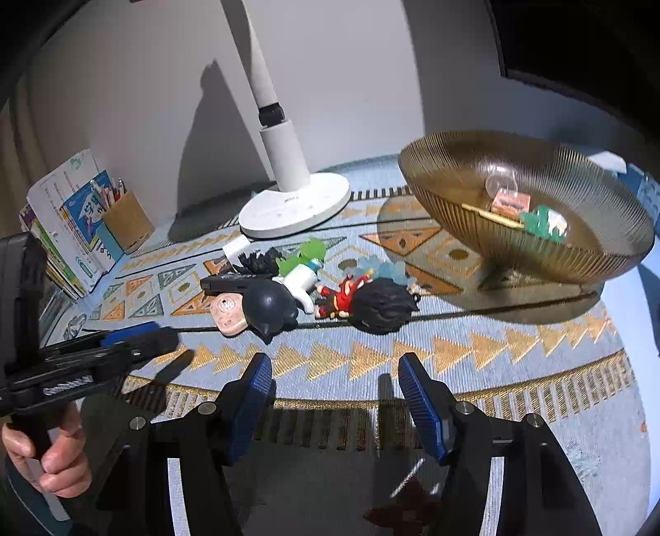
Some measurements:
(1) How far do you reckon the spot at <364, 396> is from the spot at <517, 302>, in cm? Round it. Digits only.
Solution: 13
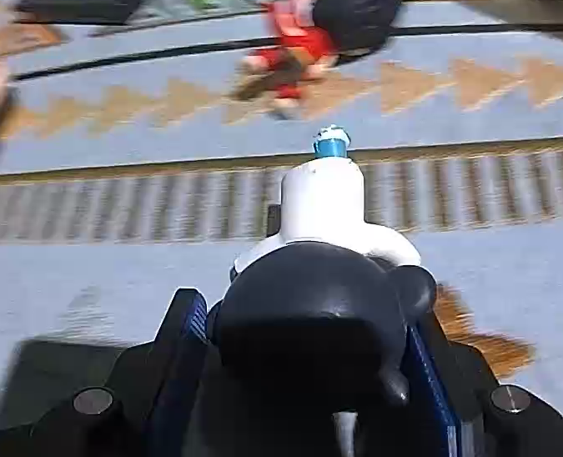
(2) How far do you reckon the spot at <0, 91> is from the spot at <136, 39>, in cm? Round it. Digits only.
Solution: 6
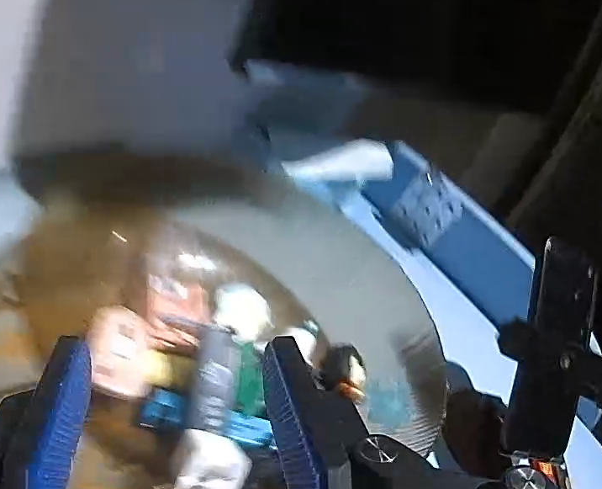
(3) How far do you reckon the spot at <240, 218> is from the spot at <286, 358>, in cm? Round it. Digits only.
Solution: 30
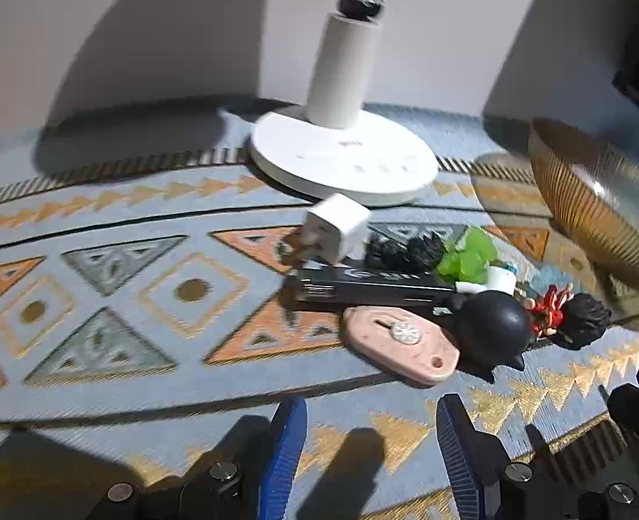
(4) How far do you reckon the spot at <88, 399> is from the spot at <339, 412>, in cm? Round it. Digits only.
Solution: 11
